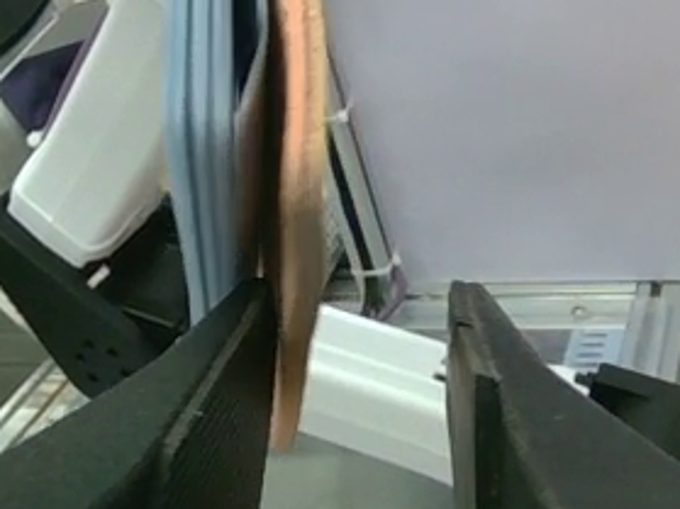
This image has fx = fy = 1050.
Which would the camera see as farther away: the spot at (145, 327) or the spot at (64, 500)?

the spot at (145, 327)

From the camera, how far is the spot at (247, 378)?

0.125 m

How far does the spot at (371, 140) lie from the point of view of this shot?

0.818 m

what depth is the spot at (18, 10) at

0.542 m

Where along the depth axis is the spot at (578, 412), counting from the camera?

0.096 m

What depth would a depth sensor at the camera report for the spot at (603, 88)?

0.719 m

